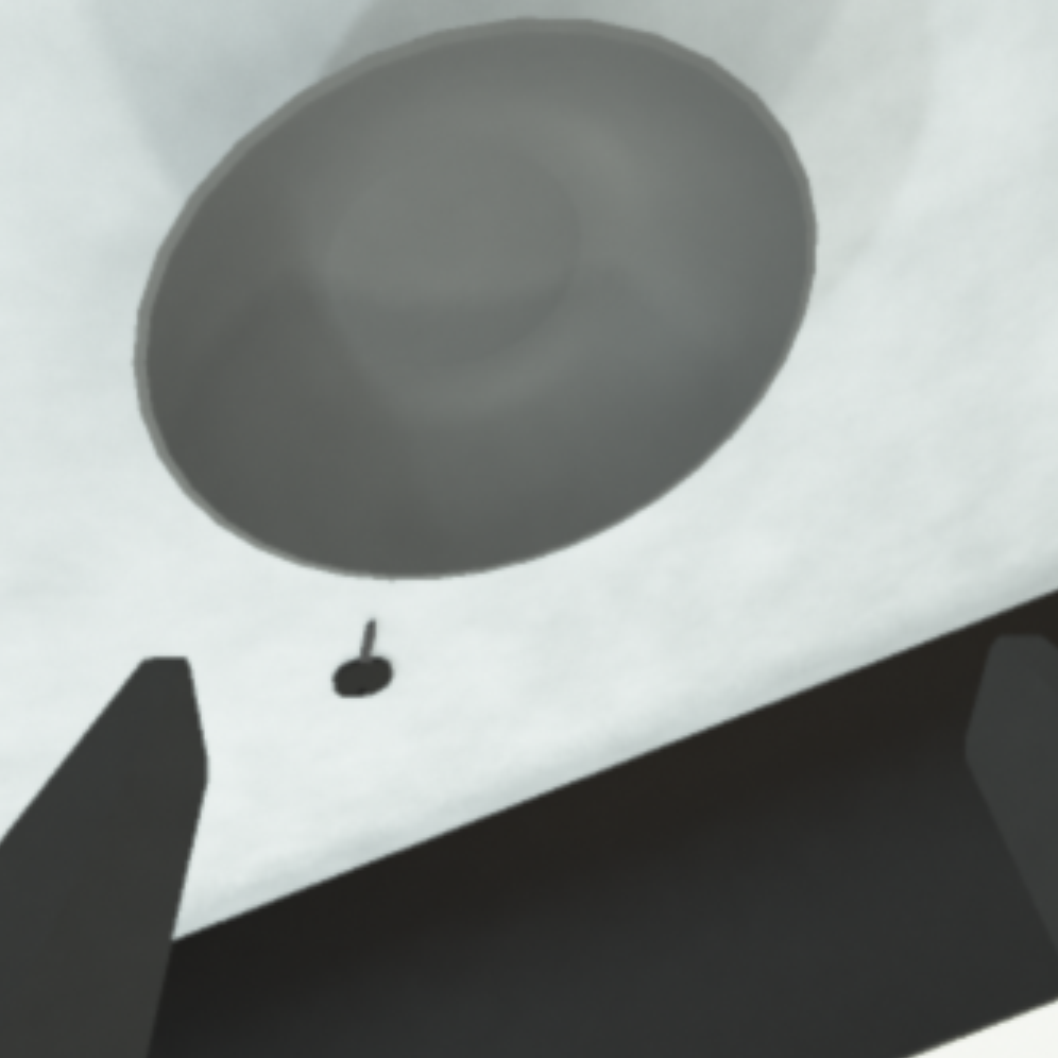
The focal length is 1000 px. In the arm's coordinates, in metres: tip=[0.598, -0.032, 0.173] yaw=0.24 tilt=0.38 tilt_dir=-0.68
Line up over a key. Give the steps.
Key: pixel (364, 670)
Going straight down, the gripper lands at: (354, 84)
Offset right in the image ≈ -0.018 m
Offset up in the image ≈ -0.286 m
Image right, in the arm's axes = (cos(yaw), sin(yaw)) = (cos(0.24), sin(0.24)) = (0.971, 0.238)
Image up, in the arm's axes = (-sin(yaw), cos(yaw)) = (-0.238, 0.971)
Move = offset right * image right + offset up * image up = -0.018 * (0.971, 0.238) + (-0.286) * (-0.238, 0.971) = (0.051, -0.282) m
New position = tip + move = (0.598, -0.032) + (0.051, -0.282) = (0.649, -0.314) m
Length of the move = sqrt(0.051^2 + (-0.282)^2) = 0.287 m
Already lined up (within 0.02 m)? 0.287 >= 0.02, so no
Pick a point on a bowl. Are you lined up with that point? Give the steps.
Bowl: pixel (476, 297)
Going straight down, the gripper lands at: (354, 84)
Offset right in the image ≈ 0.035 m
Offset up in the image ≈ -0.089 m
Image right, in the arm's axes = (cos(yaw), sin(yaw)) = (cos(0.24), sin(0.24)) = (0.971, 0.238)
Image up, in the arm's axes = (-sin(yaw), cos(yaw)) = (-0.238, 0.971)
Move = offset right * image right + offset up * image up = 0.035 * (0.971, 0.238) + (-0.089) * (-0.238, 0.971) = (0.055, -0.078) m
New position = tip + move = (0.598, -0.032) + (0.055, -0.078) = (0.653, -0.110) m
Length of the move = sqrt(0.055^2 + (-0.078)^2) = 0.095 m
Lined up (within 0.02 m)? 0.095 >= 0.02, so no
